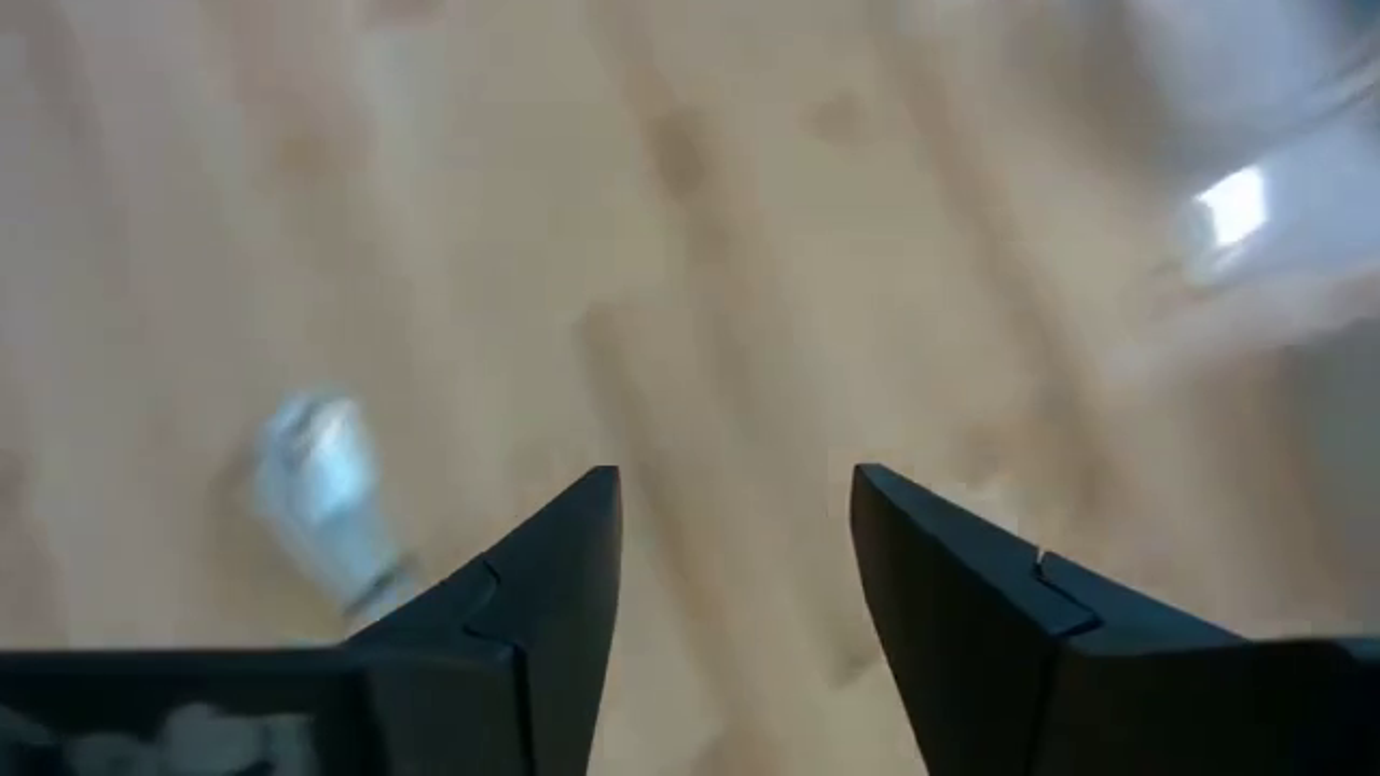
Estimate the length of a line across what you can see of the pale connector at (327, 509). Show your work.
Physical size ≈ 3.6 cm
Opposite edges: (270, 528), (379, 493)
Size in pixels = √((379 - 270)² + (528 - 493)²) = 114 px
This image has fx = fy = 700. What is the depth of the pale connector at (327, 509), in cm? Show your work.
Distance = focal length × physical size / size in pixels = 700 × 3.6 / 114 = 22.1 cm
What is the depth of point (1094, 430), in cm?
27.9
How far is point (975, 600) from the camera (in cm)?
7.2
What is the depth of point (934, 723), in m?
0.082
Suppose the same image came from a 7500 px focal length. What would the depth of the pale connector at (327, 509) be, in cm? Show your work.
Distance = focal length × physical size / size in pixels = 7500 × 3.6 / 114 = 236.8 cm
